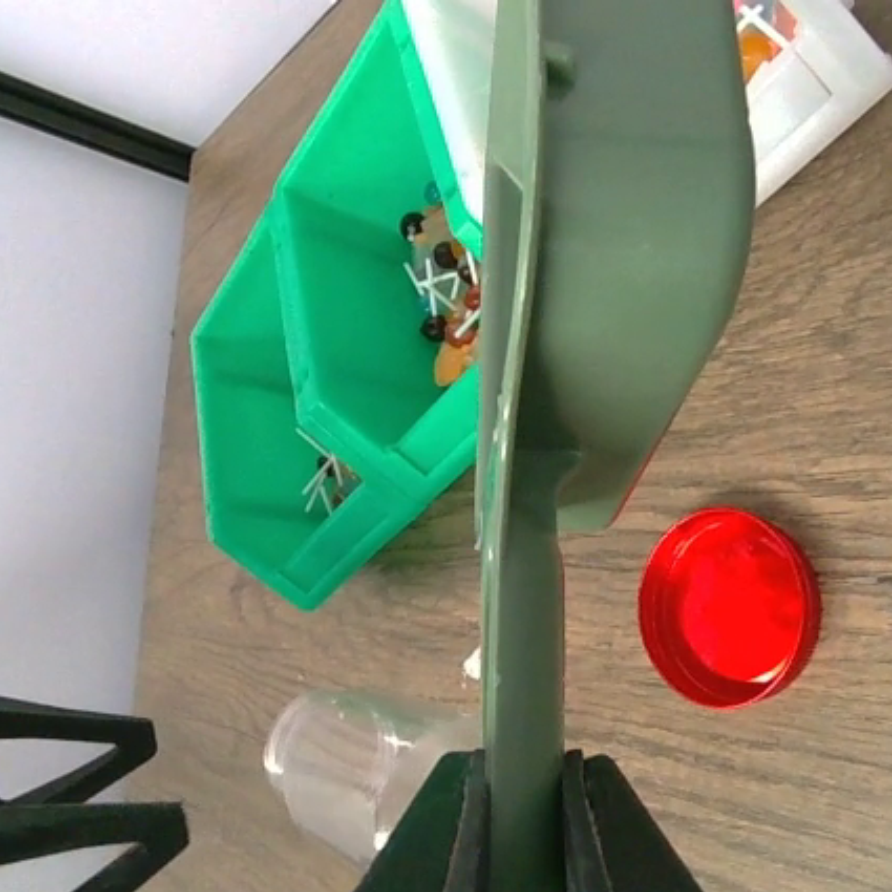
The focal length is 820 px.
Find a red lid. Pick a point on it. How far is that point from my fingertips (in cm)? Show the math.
Where the fingertips would meet: pixel (525, 799), depth ~ 9.5 cm
Red lid: pixel (729, 597), depth ~ 27.6 cm
Forward = object depth - fingertip depth = 27.6 - 9.5 = 18.1 cm
Right of the fingertips ~ 7.2 cm
Down from the fingertips ~ -0.3 cm
Total distance = sqrt(forward**2 + right**2 + down**2) = sqrt(18.1**2 + 7.2**2 + (-0.3)**2) = 19.5 cm
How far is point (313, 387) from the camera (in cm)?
35.7
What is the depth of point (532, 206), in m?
0.071
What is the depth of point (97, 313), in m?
0.799
